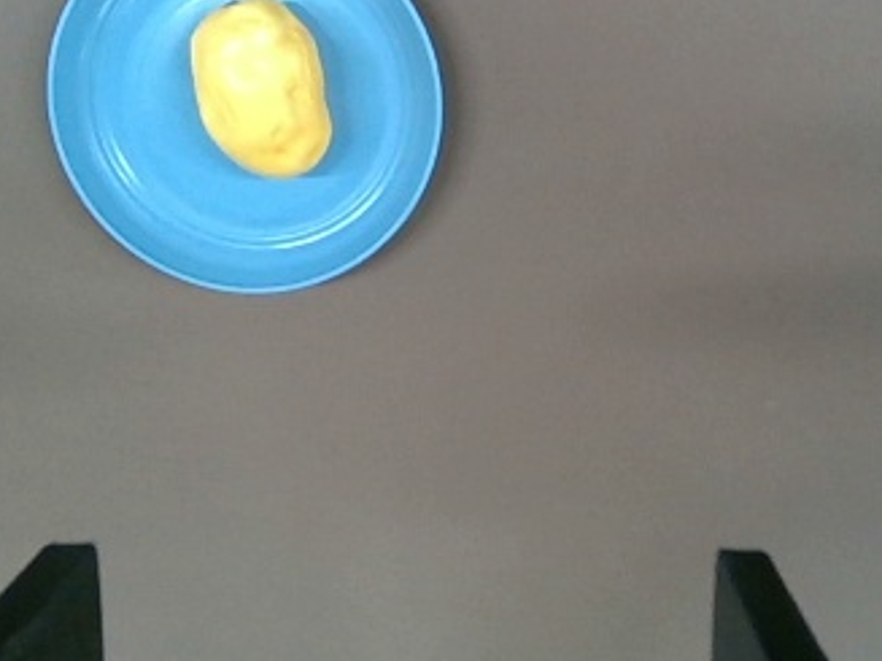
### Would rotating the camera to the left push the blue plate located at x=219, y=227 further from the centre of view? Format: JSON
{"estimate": "no"}

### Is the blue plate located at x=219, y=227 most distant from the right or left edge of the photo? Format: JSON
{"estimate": "right"}

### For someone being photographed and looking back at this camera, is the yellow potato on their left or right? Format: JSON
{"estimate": "right"}

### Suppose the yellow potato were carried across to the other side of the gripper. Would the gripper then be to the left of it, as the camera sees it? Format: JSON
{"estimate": "yes"}

